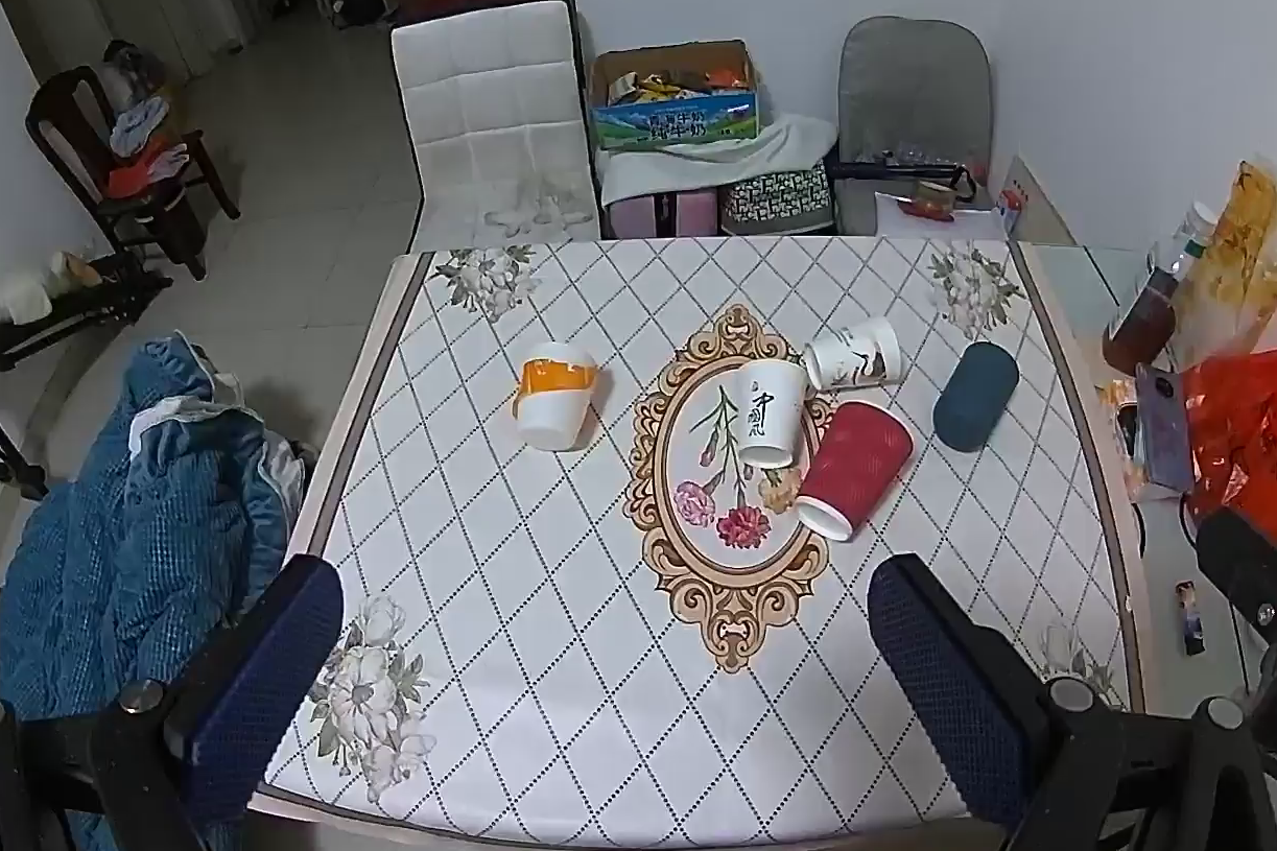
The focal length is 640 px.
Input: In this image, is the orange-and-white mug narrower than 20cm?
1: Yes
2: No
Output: 1
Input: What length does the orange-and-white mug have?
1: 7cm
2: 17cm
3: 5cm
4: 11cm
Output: 4
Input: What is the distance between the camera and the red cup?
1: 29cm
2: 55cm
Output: 2
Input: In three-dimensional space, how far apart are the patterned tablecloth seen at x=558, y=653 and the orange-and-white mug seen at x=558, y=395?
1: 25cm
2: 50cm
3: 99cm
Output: 1
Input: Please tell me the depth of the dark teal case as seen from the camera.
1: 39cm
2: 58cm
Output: 2
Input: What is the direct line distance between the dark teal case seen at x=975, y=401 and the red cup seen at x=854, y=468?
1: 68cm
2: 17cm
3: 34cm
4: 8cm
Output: 2
